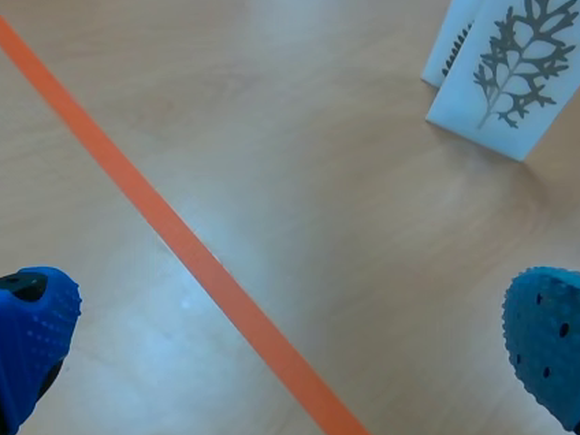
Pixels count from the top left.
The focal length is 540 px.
(1) Let me know the depth of the spot at 86,267. Answer in centimeters. No need to be exact. Tell me briefly.
Solution: 31 centimeters.
(2) Need depth of the spot at 52,115 from the camera. Answer in centimeters. No need to be exact. Answer in a sentence.
Solution: The camera is 38 centimeters from the spot at 52,115.
(3) What is the depth value of the spot at 577,84? Answer in centimeters. No need to be exact. Tell me briefly.
Solution: 39 centimeters.
(4) how far away is the spot at 473,294 from the camera in this shot
Answer in centimeters. No need to be exact. Answer in a sentence.
Solution: I'd estimate 35 centimeters.
(5) Is it the case that the spot at 442,238 is closer to the camera than the spot at 162,56?
Solution: Yes.
(6) Where along the depth axis is the spot at 257,173, counting from the camera? Answer in centimeters. No need to be exact. Tell me briefly.
Solution: Around 38 centimeters.
